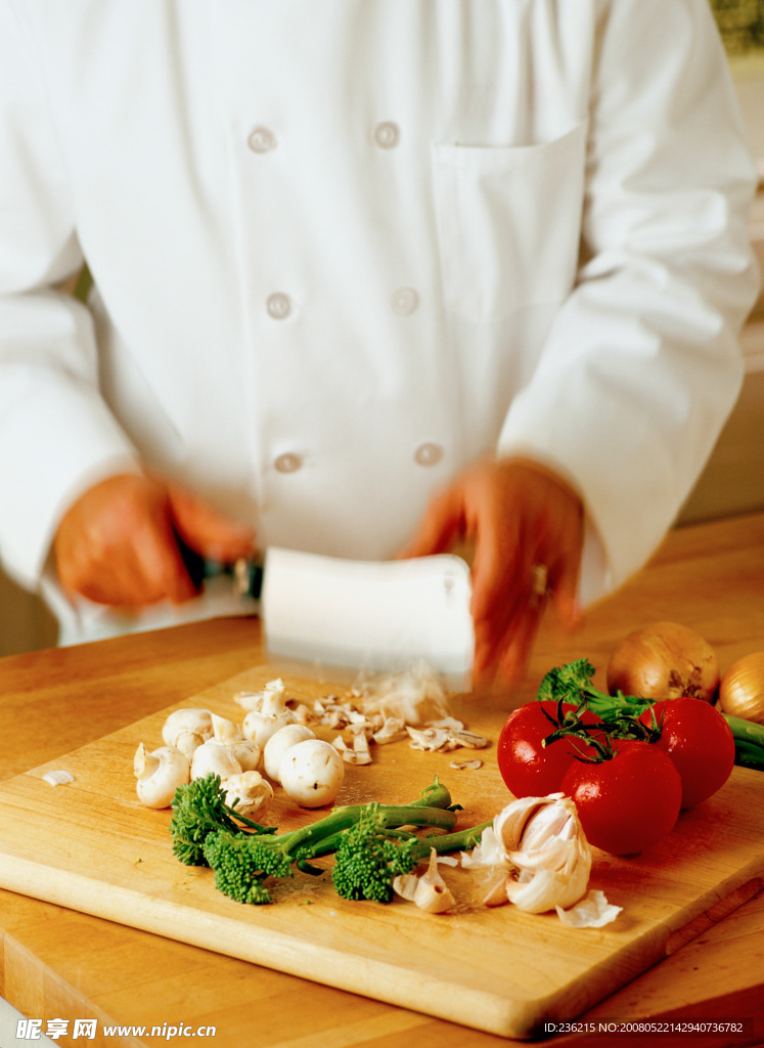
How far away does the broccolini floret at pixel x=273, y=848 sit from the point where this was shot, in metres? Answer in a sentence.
The estimated depth of the broccolini floret at pixel x=273, y=848 from the camera is 1.003 metres.
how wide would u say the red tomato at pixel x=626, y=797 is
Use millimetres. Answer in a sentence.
Edge to edge, the red tomato at pixel x=626, y=797 spans 63 millimetres.
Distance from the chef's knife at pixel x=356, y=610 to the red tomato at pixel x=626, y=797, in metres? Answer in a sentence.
The 3D distance between the red tomato at pixel x=626, y=797 and the chef's knife at pixel x=356, y=610 comes to 0.277 metres.
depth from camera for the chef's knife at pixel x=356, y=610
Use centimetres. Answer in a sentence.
The camera is separated from the chef's knife at pixel x=356, y=610 by 120.4 centimetres.
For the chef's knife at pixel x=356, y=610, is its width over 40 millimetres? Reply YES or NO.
YES
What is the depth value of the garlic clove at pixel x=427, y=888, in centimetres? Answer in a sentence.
In this image, the depth of the garlic clove at pixel x=427, y=888 is roughly 98.5 centimetres.
